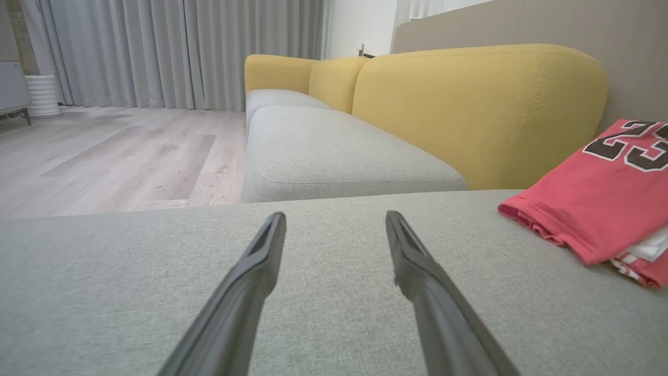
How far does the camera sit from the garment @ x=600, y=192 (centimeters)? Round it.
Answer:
Depth: 29 centimeters.
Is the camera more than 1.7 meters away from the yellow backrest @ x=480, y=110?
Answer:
nope
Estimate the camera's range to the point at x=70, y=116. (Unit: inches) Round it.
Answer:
89 inches or so.
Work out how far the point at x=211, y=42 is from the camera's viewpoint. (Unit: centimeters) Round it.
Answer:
Somewhere near 287 centimeters.
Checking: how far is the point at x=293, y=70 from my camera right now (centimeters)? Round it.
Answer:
245 centimeters from the camera.
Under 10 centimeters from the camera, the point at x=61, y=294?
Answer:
nope
